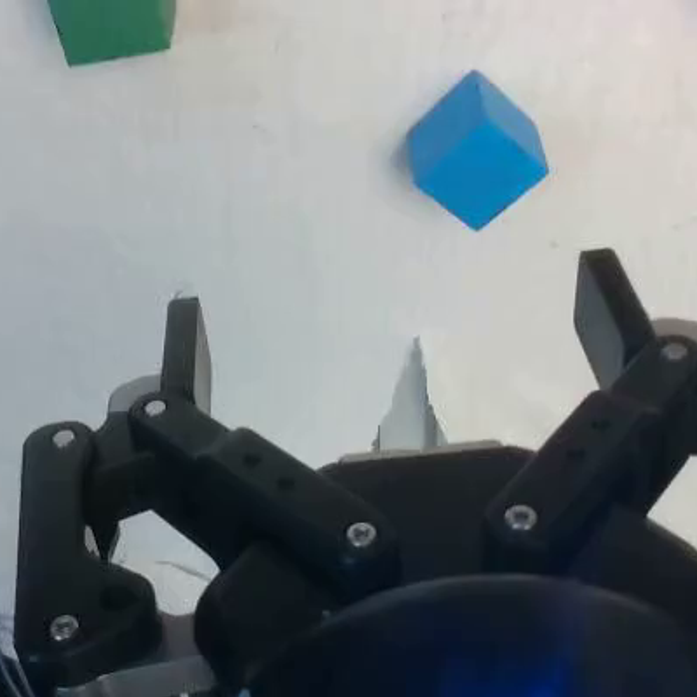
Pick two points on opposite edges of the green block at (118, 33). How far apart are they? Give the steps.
Real size ≈ 5.3 cm
Endpoints: (58, 33), (173, 33)
Apparent size = 173 − 58 = 115 px
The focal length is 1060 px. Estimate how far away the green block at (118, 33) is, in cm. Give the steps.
Depth = focal length × real size ÷ apparent size = 1060 × 5.3 ÷ 115 = 48.9 cm
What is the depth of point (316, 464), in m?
0.769
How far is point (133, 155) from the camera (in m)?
0.591
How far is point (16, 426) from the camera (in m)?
0.752
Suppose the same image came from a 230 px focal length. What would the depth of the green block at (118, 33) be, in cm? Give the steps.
Depth = focal length × real size ÷ apparent size = 230 × 5.3 ÷ 115 = 10.6 cm
